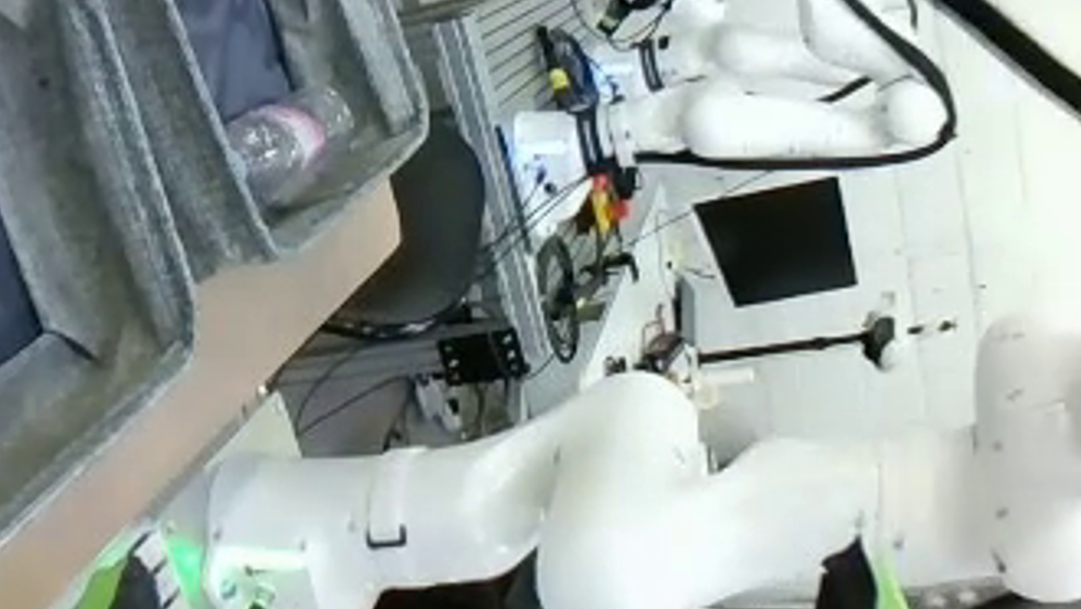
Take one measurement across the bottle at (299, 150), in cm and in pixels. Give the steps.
Physical size ≈ 5.6 cm
Edges: (280, 102), (311, 177)
Size in pixels = √((311 − 280)² + (177 − 102)²) = 81 px
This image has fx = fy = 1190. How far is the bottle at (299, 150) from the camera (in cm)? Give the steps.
Depth = focal length × physical size ÷ size in pixels = 1190 × 5.6 ÷ 81 = 82.3 cm
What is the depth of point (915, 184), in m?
3.20
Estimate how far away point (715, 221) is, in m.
2.98
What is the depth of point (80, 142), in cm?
59.2
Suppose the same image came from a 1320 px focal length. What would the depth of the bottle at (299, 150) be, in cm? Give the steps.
Depth = focal length × physical size ÷ size in pixels = 1320 × 5.6 ÷ 81 = 91.3 cm
